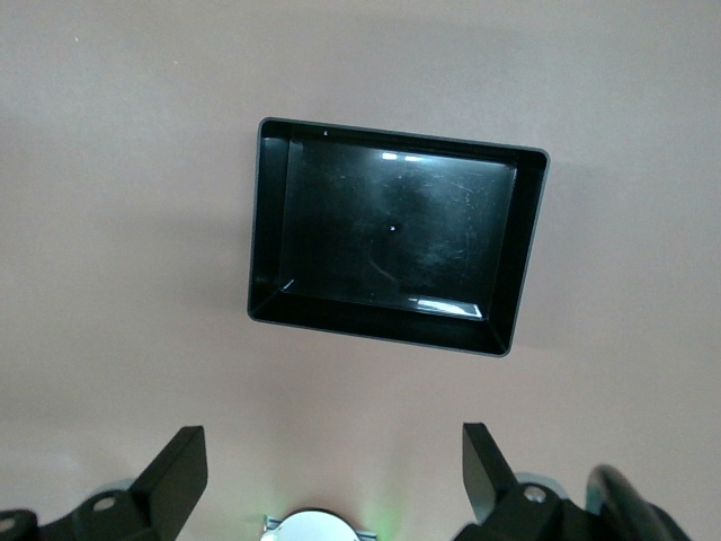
Input: Please tell me the depth of the spot at pixel [167, 370] as seen from the camera. A rough figure will do.
Output: 0.68 m
Input: which one closer to camera, the spot at pixel [282, 489] or the spot at pixel [490, 229]?
Output: the spot at pixel [490, 229]
Input: In terms of distance from the camera, does the spot at pixel [157, 449] exceed the spot at pixel [400, 333]? Yes or no?
Output: yes
Input: Let me know the depth of the spot at pixel [588, 415]. A rough figure will do.
Output: 0.63 m
Input: how far away is the spot at pixel [311, 293] from the camera in this shot
A rough figure will do.
Output: 0.63 m
Input: Any idea how far the spot at pixel [157, 449] is from the spot at pixel [400, 333]? A rough figure will do.
Output: 0.48 m
